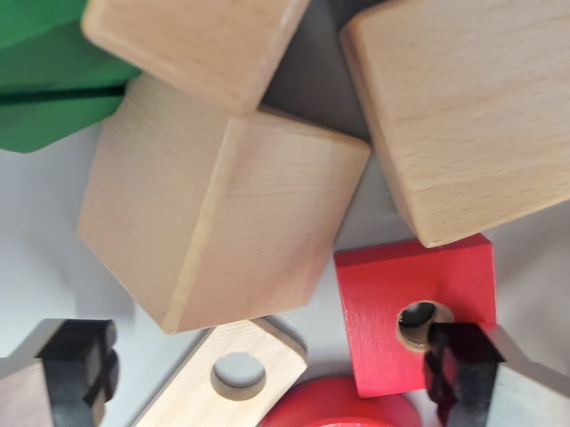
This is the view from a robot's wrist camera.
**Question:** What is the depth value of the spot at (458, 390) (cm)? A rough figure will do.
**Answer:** 9

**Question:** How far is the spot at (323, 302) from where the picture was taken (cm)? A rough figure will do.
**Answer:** 12

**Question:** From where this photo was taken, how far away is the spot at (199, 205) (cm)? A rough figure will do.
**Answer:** 8

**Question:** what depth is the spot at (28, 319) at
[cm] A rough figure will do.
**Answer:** 12

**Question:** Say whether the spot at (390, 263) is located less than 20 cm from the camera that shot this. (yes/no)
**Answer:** yes

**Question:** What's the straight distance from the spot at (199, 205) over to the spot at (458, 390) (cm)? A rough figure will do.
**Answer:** 6

